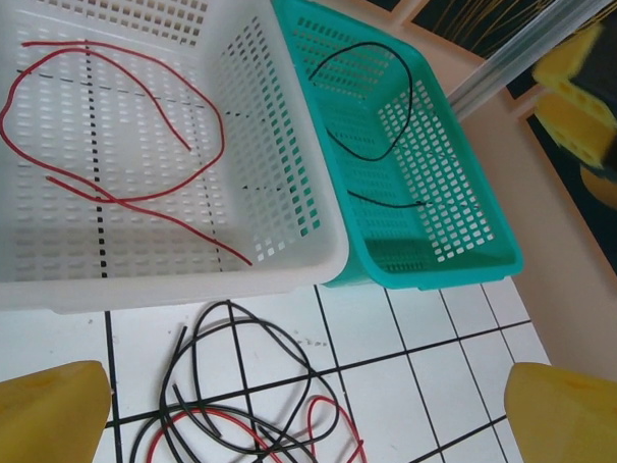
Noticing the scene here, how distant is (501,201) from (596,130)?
0.488m

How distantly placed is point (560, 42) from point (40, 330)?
0.807 meters

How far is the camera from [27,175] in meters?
0.304

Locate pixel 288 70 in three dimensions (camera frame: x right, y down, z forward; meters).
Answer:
(-0.019, -0.152, 0.382)

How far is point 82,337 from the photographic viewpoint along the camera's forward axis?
0.280m

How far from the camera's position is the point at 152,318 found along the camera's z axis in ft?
1.026

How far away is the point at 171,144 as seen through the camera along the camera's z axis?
15.48 inches

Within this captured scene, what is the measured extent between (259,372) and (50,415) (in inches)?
11.13

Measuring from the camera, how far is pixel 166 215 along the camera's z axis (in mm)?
355

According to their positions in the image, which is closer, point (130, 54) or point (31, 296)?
point (31, 296)

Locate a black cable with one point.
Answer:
[410,97]

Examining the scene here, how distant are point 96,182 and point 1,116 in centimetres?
8.3

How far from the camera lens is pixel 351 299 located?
43.8 cm

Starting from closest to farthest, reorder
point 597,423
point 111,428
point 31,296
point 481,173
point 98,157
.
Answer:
point 597,423, point 31,296, point 111,428, point 98,157, point 481,173

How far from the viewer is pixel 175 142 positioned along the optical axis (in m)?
0.398

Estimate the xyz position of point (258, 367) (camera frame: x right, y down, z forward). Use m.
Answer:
(-0.043, 0.117, 0.343)

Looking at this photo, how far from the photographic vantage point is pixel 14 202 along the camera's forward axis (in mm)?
289

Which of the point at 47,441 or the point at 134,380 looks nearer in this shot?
the point at 47,441
